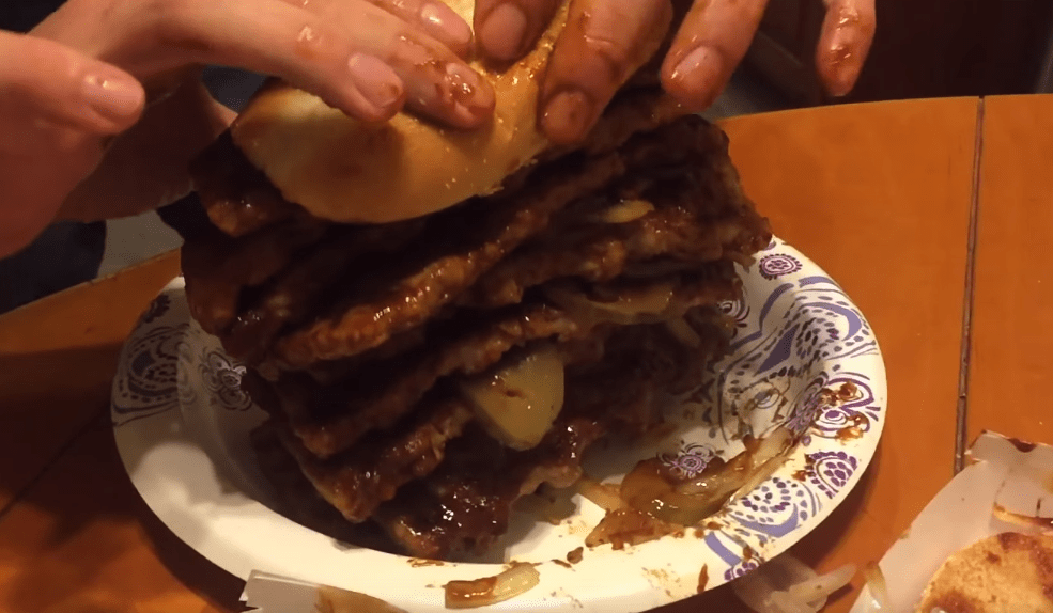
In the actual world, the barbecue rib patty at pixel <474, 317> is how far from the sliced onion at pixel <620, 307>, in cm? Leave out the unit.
4.1
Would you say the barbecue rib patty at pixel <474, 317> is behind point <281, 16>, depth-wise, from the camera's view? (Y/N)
Y
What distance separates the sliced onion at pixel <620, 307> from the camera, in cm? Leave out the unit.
39.3
